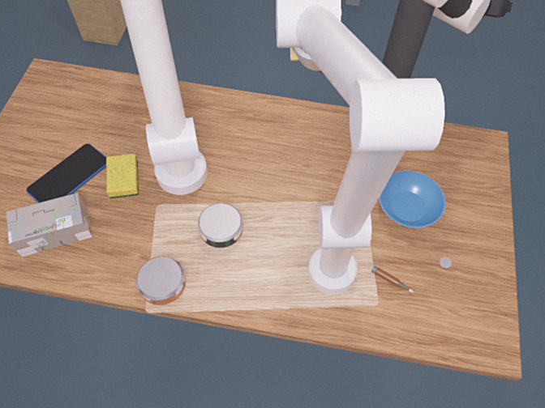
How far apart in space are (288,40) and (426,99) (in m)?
0.225

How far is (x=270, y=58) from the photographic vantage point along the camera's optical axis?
2443mm

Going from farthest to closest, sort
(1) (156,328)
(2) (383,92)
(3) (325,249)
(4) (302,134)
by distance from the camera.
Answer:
(1) (156,328) → (4) (302,134) → (3) (325,249) → (2) (383,92)

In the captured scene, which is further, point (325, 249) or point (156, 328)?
point (156, 328)

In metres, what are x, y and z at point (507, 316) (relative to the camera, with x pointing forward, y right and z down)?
(0.912, 0.429, 0.207)

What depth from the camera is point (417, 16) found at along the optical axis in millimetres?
773

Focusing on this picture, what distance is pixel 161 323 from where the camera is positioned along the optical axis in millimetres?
1782

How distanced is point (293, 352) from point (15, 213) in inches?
42.12

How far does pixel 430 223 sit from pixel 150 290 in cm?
54.0

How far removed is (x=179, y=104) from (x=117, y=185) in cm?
23.4

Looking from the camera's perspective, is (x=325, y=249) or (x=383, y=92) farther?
(x=325, y=249)

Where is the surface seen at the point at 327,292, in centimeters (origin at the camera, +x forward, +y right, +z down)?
(92.5, 10.0, 16.3)

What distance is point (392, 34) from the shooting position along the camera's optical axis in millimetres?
825

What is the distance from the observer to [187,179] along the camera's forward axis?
102.1 centimetres

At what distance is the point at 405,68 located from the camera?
861 millimetres

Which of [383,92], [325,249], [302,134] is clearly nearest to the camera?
[383,92]

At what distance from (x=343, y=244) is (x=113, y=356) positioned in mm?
1232

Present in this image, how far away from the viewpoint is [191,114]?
115.1 cm

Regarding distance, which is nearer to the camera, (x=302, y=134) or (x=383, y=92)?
(x=383, y=92)

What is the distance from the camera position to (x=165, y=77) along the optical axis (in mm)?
855

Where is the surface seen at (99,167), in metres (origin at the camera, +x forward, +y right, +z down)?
(1.067, -0.359, -0.077)

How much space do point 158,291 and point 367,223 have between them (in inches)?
15.41

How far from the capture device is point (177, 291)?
904mm
